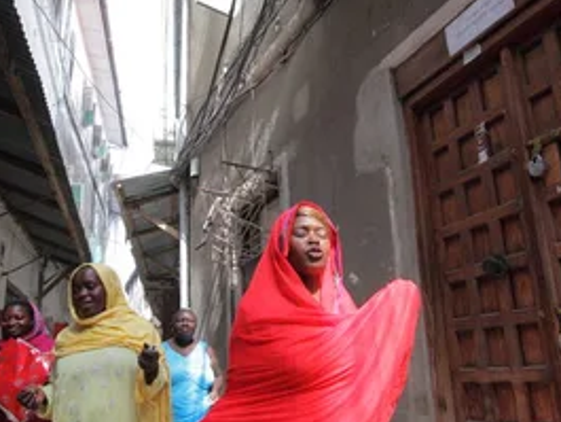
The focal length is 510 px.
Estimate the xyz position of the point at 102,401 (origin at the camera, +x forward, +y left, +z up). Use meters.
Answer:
(2.20, 0.81, -0.87)

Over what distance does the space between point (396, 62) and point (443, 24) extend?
41 centimetres

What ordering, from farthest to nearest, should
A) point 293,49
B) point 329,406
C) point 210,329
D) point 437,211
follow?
point 210,329 > point 293,49 > point 437,211 > point 329,406

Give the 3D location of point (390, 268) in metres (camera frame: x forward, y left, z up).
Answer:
(3.25, -0.70, -0.38)

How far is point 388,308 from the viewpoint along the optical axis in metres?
1.66

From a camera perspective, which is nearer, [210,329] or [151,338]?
[151,338]

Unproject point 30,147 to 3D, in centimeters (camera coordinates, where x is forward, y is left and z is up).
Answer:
(608, 297, 72)

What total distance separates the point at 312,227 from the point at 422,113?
1.83 m

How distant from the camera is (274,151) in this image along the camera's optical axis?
206 inches

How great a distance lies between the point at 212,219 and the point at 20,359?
4.26 m

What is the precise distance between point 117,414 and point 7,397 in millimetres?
811

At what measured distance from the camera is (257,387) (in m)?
1.64

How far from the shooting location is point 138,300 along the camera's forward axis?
2659 cm

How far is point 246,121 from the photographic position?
20.4ft

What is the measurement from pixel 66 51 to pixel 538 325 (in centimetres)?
729

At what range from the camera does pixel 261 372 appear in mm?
1634

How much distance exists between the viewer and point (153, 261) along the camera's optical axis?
12.2 meters

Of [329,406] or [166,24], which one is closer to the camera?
[329,406]

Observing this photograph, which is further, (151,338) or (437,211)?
(437,211)

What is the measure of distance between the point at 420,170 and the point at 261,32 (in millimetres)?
2938

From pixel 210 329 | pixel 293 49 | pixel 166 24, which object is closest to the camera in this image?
pixel 293 49

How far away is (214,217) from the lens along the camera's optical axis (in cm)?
683

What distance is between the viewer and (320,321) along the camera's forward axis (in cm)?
162
